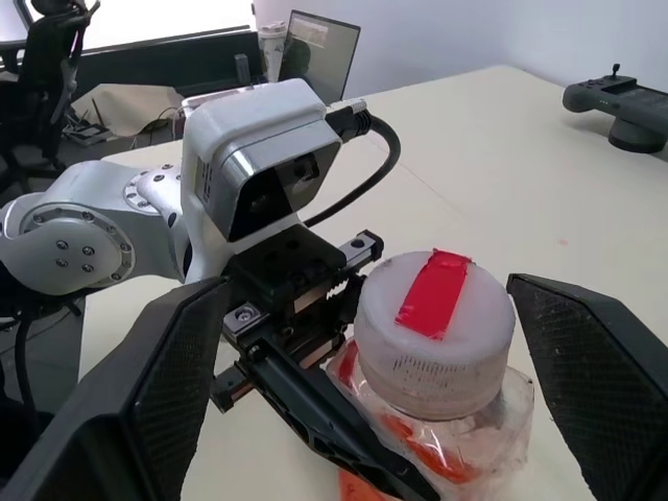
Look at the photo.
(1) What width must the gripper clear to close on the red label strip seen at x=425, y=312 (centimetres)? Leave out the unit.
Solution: 1.1
